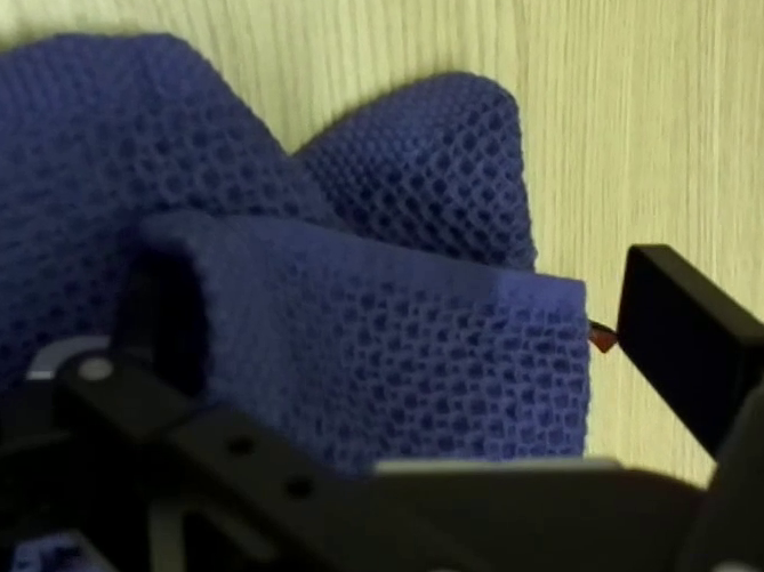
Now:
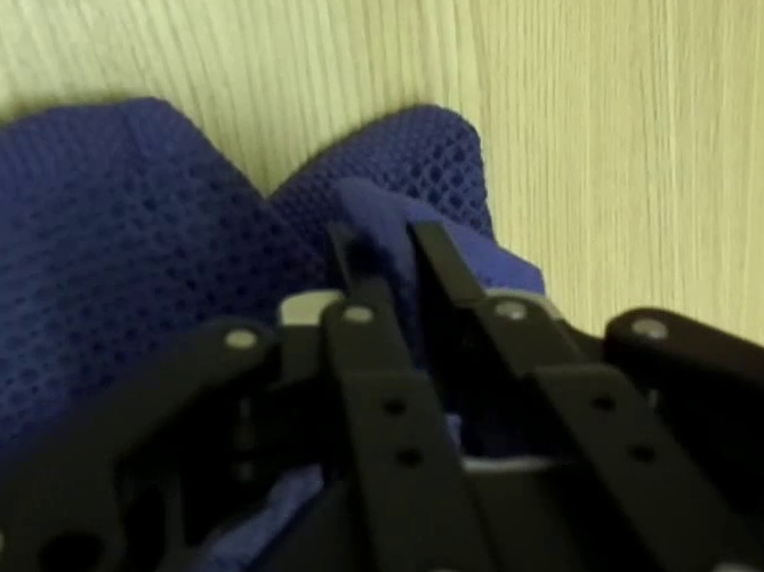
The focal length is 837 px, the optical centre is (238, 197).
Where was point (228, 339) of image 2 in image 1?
on the gripper
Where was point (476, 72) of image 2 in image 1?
[515, 41]
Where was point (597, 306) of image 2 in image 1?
hidden
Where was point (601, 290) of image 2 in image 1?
hidden
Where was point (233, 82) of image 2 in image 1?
[256, 30]
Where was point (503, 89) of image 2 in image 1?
[541, 63]
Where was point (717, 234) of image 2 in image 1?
[757, 240]
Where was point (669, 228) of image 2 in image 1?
[708, 230]
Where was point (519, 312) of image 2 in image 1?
on the gripper
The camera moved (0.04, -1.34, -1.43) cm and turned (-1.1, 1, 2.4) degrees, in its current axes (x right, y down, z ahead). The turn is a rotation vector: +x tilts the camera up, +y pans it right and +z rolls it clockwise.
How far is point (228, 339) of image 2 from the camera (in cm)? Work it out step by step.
Match in image 1: it moves with the camera, so can't triangulate
Depth ≈ 12.0 cm
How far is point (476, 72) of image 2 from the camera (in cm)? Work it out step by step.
Match in image 1: (515, 41)
Lens distortion: small
Corrected for the turn = (515, 41) rotated by (1.1, -1, -2.4) degrees = (493, 14)
Disparity in y = 14 - 72 = -58 px
Pixels from centre = 14 - 197 = -183 px
Depth = (focal length · move down - pixels from centre · move ahead) / disparity = (837 · (-1.34) - (-183) · (-1.43)) / (-58) = (-1121.58 - 261.69) / (-58) = -1383.27 / (-58) = 23.8 cm
